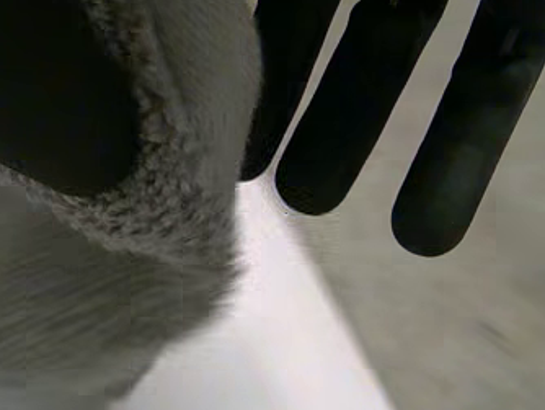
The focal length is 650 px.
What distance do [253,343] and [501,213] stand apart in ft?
0.806

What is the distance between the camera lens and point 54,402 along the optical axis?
244 mm

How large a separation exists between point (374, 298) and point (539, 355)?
13.6cm

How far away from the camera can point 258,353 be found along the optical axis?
0.388m

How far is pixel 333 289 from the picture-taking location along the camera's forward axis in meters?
0.548

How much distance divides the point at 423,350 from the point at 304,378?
0.161 m

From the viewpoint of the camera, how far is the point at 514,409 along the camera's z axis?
0.508 m

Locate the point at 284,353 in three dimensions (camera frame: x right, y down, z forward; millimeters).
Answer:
(7, 97, 416)

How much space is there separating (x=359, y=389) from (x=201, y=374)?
194 millimetres

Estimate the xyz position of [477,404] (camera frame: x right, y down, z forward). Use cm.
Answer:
(16.4, 16.0, 52.1)

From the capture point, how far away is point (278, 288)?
0.458m

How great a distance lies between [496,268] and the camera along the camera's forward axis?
520 mm

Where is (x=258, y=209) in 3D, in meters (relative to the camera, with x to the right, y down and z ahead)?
(-0.011, 0.004, 0.502)

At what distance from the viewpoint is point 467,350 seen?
52.7cm

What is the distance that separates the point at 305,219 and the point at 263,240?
0.377 ft

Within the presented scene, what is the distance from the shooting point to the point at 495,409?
1.688ft

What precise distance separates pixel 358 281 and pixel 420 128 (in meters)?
0.142

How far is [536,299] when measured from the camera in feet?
1.660
